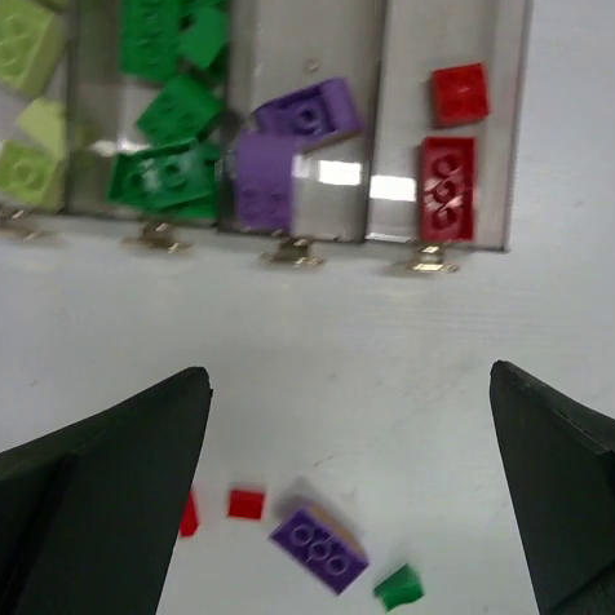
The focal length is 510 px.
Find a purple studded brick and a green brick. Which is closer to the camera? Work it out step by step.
Purple studded brick: pixel (308, 536), depth ≈ 33.7 cm
Green brick: pixel (181, 114), depth ≈ 29.7 cm
Compare the depths: 29.7 < 33.7
Closer: green brick
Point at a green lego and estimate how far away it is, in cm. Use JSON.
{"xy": [18, 47], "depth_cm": 28.7}
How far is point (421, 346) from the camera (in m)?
0.35
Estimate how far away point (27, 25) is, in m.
0.29
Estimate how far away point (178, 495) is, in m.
0.12
